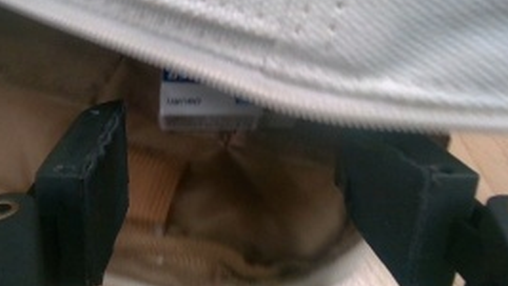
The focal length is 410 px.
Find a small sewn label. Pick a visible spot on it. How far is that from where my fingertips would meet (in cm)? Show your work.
Where the fingertips would meet: at (229, 138), depth ≈ 11.2 cm
Small sewn label: at (204, 102), depth ≈ 12.9 cm
Forward = object depth - fingertip depth = 12.9 - 11.2 = 1.7 cm
Right of the fingertips ≈ -0.6 cm
Down from the fingertips ≈ -1.0 cm
Distance = √(forward² + right² + down²) = √(1.7² + (-0.6)² + (-1.0)²) = 2.1 cm
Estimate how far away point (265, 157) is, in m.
0.13
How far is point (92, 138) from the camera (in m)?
0.08
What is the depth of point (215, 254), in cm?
11.7
